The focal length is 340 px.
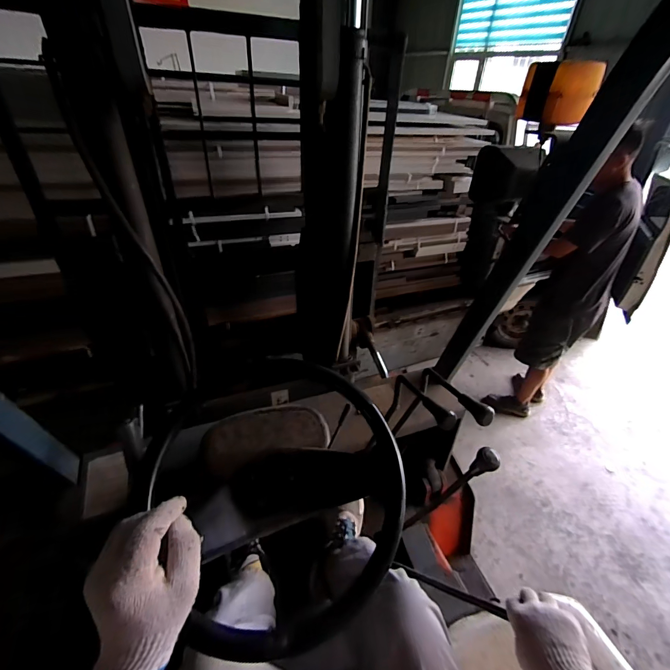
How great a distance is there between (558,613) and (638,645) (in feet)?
4.64

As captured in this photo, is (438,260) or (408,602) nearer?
(408,602)

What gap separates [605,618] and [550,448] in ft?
2.69

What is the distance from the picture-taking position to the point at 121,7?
0.56 meters

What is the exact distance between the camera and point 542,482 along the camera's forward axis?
1899 mm

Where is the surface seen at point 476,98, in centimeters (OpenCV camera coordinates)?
(82.9, -139.3, 185.3)

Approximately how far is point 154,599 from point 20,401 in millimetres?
1699

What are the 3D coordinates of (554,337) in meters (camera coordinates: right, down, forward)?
(1.233, 0.000, 1.850)

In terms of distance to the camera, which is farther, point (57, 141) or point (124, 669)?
point (57, 141)

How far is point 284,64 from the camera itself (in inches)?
53.66

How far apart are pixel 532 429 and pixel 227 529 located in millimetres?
2265

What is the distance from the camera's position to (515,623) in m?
0.53

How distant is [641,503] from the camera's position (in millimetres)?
1746

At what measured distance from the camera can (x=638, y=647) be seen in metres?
1.34

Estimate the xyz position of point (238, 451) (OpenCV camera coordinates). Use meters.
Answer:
(-0.192, 0.231, 0.702)

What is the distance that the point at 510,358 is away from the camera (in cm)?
264.0

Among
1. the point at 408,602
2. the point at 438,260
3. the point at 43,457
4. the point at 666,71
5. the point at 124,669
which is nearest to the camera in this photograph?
the point at 124,669

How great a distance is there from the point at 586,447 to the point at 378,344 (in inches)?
55.44

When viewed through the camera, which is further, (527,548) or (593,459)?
(593,459)

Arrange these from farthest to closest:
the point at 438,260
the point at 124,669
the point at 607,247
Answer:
the point at 438,260, the point at 607,247, the point at 124,669

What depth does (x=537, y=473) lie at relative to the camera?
1933 mm

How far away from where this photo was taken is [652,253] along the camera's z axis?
5.431 ft

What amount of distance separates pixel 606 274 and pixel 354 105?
1.57 meters
